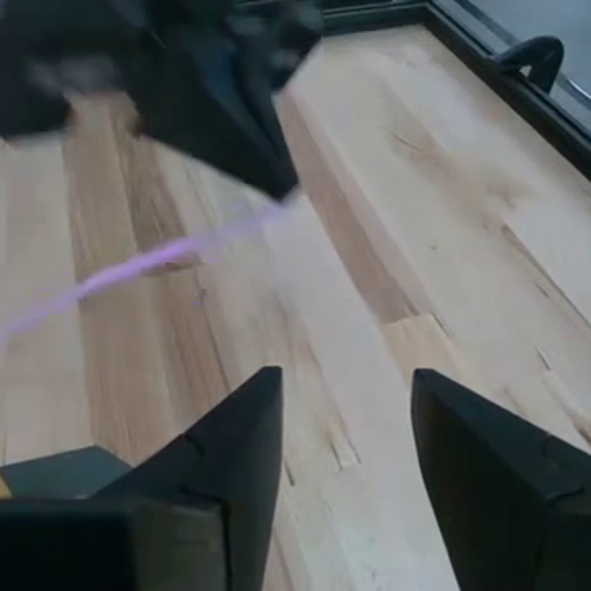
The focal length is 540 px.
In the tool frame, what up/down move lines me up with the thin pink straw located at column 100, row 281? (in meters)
0.055 meters down.
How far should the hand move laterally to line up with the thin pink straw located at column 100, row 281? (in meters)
0.137 meters left.
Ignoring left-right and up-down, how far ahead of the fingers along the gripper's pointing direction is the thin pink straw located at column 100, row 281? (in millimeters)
232 millimeters.
